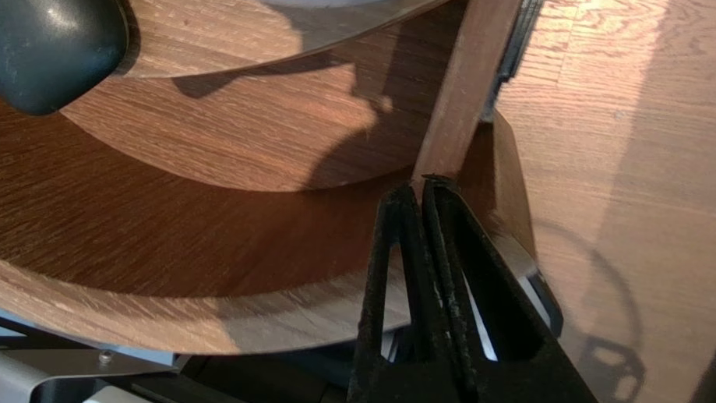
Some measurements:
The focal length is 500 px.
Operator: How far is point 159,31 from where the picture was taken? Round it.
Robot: 14 centimetres
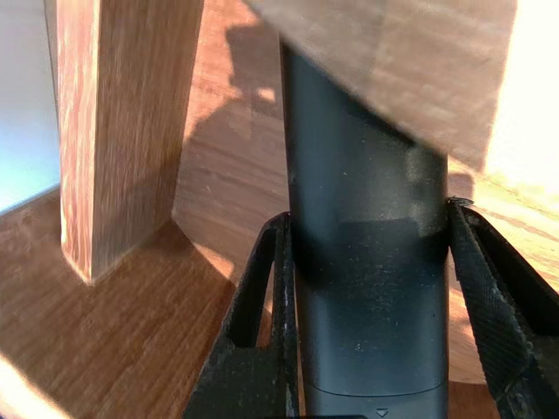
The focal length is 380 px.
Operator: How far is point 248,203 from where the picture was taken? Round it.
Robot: 20 centimetres
